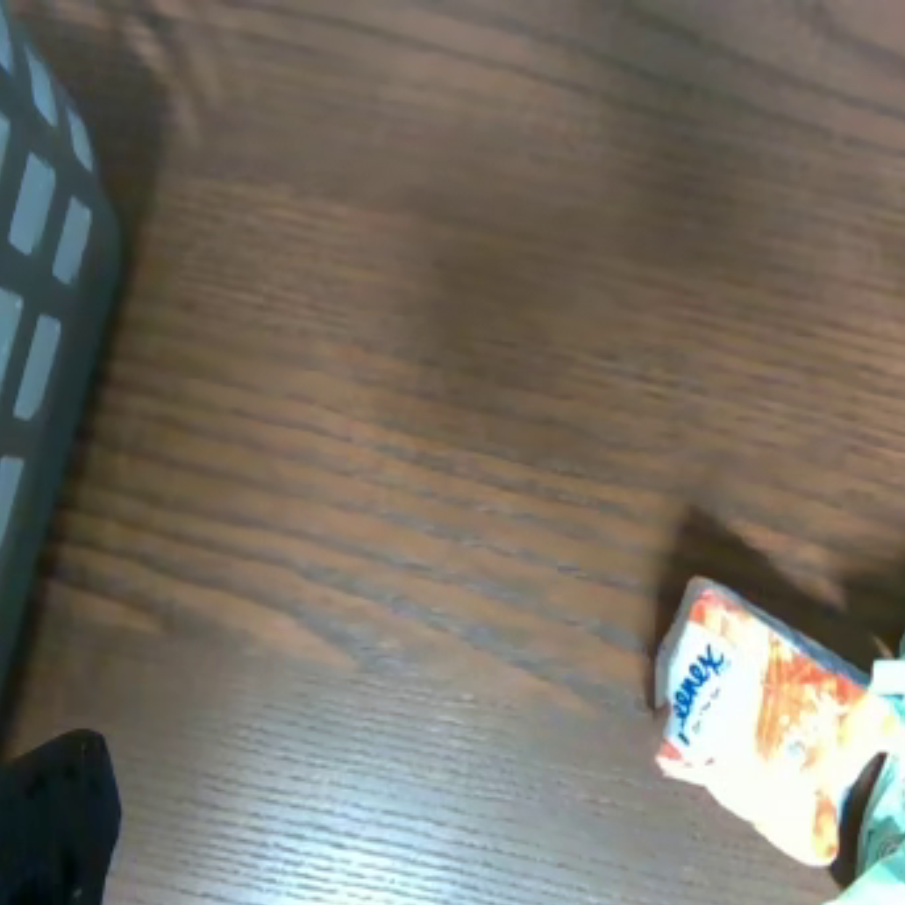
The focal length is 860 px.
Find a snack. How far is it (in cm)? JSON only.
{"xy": [774, 732], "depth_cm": 21.5}
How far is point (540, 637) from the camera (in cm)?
25.7
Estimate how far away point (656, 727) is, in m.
0.26
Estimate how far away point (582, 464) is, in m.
0.26
